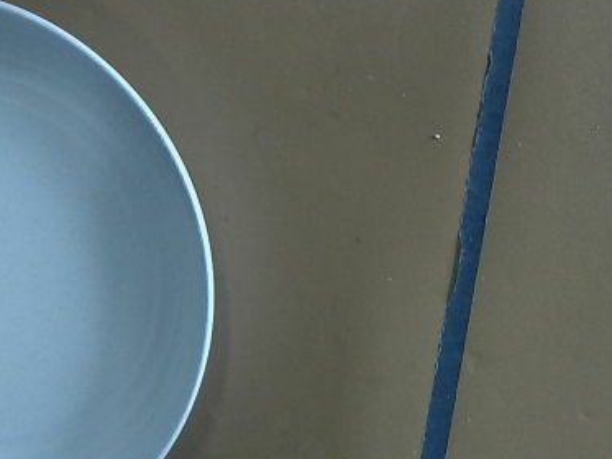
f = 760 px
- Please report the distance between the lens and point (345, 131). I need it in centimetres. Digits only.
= 29.9
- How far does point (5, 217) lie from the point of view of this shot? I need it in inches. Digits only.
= 12.7
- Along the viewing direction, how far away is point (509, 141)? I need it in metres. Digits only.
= 0.287
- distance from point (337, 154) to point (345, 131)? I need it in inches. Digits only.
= 0.4
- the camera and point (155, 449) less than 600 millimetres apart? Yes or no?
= Yes.
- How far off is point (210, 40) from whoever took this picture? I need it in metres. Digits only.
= 0.304
